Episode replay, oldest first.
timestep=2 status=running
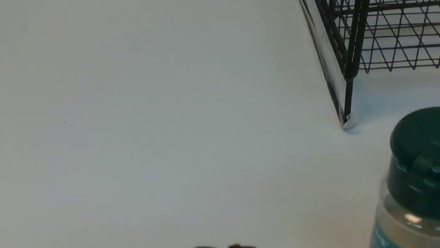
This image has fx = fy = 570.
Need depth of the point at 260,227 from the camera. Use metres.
0.308 m
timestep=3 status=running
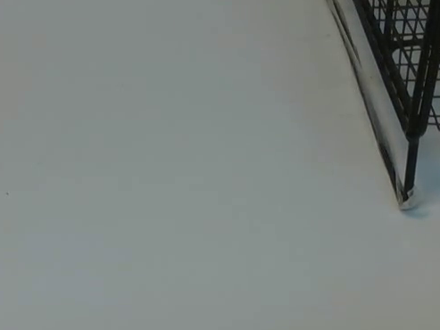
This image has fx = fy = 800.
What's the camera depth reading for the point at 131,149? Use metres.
0.407 m
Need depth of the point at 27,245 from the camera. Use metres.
0.351 m
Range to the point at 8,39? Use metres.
0.498 m
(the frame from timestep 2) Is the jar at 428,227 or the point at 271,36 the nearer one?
the jar at 428,227
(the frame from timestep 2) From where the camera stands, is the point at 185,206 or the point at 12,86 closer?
the point at 185,206
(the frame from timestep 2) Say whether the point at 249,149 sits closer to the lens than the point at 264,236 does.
no
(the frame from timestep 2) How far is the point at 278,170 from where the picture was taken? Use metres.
0.341 m
